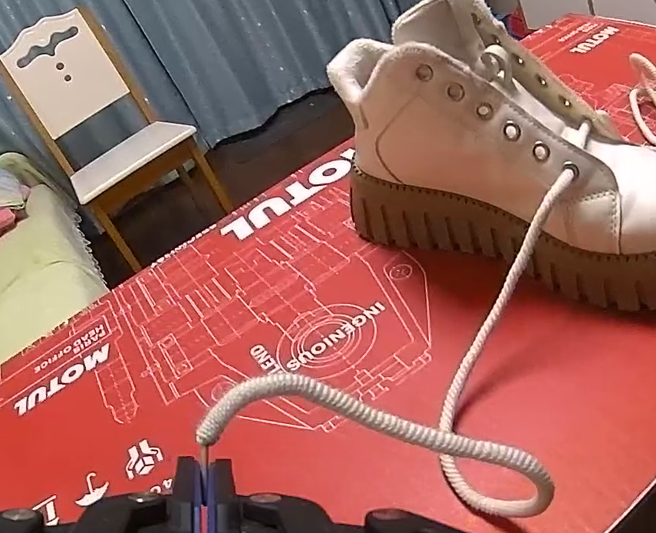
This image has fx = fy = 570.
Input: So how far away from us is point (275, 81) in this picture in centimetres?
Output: 263.3
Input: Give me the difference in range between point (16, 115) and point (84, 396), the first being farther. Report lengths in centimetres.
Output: 164.8
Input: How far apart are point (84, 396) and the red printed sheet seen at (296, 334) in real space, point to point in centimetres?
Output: 15.4
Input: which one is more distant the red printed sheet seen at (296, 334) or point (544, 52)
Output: point (544, 52)
